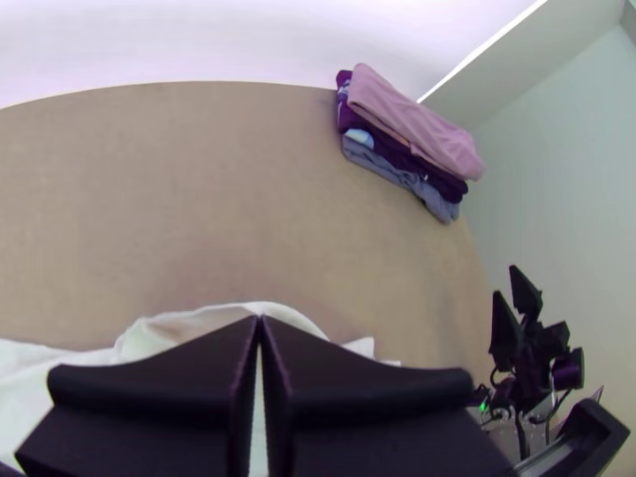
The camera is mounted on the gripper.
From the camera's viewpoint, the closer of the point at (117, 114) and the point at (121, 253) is the point at (121, 253).
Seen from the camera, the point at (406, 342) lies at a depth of 44 cm.
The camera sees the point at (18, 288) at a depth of 18 cm.
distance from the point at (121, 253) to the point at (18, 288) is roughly 12 cm
